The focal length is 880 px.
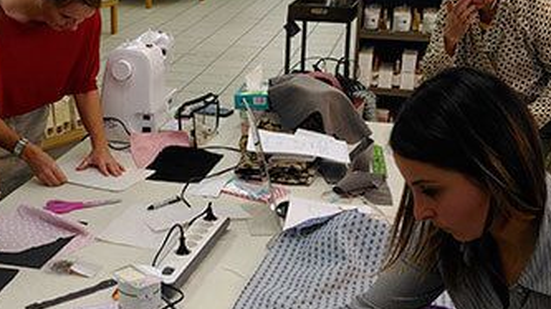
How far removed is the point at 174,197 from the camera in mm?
2528

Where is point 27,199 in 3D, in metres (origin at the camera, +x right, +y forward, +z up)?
(-0.72, 2.49, -0.13)

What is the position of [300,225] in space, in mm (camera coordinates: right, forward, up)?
(62, 2273, -183)

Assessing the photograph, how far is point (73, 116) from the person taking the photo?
3.42 meters

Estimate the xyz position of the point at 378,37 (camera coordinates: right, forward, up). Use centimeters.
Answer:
(61, 532, 70)

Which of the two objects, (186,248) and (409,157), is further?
(186,248)

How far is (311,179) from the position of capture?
2687 millimetres

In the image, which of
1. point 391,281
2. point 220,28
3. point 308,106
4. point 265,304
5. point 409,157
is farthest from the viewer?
point 220,28

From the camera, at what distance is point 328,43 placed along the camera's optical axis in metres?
8.35

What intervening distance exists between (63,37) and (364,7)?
290cm

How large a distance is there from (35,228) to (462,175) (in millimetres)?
1327

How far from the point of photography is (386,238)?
7.39ft

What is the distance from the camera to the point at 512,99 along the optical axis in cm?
131

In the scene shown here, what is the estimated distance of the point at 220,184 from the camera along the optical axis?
263 cm

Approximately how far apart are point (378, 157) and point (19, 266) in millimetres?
1220

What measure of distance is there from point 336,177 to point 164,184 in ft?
1.71

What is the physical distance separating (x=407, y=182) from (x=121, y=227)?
1.10 meters

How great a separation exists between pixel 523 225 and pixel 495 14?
2.52m

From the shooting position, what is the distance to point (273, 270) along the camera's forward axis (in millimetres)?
2111

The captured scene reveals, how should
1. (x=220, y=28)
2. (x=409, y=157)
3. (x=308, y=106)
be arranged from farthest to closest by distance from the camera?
(x=220, y=28) > (x=308, y=106) > (x=409, y=157)

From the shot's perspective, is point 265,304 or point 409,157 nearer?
point 409,157

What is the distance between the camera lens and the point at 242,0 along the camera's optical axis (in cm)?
1019

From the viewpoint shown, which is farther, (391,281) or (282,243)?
(282,243)
